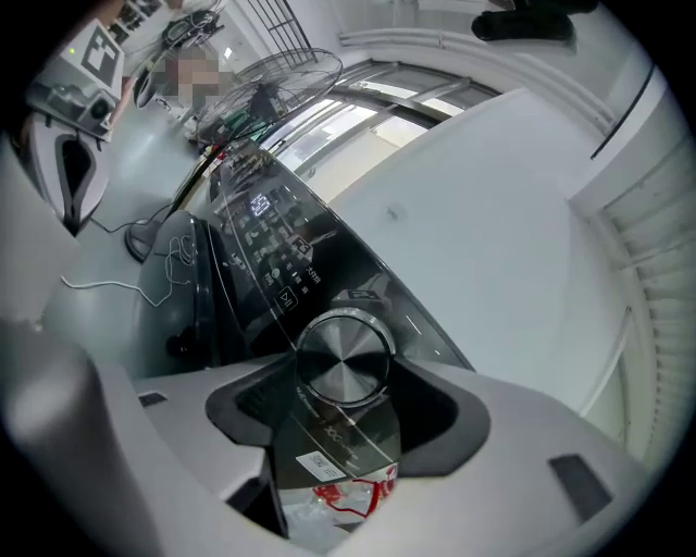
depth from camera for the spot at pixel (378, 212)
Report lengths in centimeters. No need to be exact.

That's 97 cm.

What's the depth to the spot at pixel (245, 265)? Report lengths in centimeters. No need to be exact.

Around 14 cm.

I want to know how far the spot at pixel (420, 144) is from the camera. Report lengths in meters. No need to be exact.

0.98 m or so.

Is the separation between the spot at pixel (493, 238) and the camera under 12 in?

no

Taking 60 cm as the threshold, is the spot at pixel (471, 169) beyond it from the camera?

yes

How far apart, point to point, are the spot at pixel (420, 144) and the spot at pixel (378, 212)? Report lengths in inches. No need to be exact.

Roughly 28 in in a straight line.

